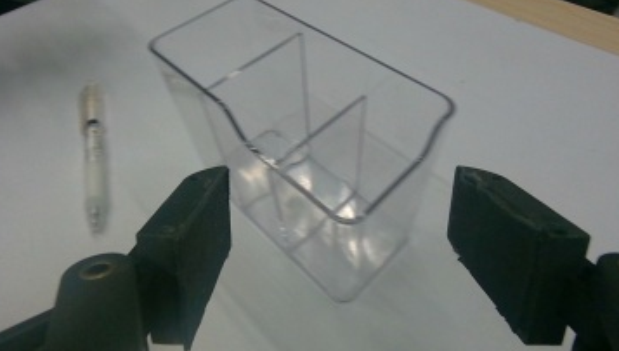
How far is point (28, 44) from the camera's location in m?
0.38

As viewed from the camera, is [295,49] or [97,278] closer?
[97,278]

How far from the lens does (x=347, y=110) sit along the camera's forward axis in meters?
0.19

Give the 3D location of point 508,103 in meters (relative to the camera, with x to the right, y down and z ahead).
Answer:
(0.148, -0.054, 0.280)

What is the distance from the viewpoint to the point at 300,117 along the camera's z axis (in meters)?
0.23

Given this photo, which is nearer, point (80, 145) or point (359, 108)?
point (359, 108)

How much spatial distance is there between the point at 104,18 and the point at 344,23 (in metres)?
0.26

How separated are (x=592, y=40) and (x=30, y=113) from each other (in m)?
0.51

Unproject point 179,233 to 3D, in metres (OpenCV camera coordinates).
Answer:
(-0.024, 0.011, 0.069)

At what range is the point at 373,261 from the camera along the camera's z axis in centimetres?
18.8

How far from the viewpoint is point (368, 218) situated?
130 millimetres

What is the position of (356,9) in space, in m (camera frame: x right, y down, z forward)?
(0.047, -0.166, 0.375)

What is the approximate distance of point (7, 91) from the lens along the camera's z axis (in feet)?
1.08

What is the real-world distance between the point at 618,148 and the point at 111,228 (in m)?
0.33

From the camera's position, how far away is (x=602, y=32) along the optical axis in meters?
0.36

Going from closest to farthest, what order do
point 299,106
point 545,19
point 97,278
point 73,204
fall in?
point 97,278
point 299,106
point 73,204
point 545,19

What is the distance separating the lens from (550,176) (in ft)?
0.78

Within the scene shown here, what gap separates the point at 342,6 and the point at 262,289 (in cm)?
29.9

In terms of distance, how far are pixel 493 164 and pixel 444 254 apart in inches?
3.03

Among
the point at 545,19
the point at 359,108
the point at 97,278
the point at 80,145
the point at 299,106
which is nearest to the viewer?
the point at 97,278

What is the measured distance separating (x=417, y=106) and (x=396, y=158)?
0.147 feet

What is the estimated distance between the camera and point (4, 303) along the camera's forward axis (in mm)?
211

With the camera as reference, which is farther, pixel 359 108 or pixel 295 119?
pixel 295 119
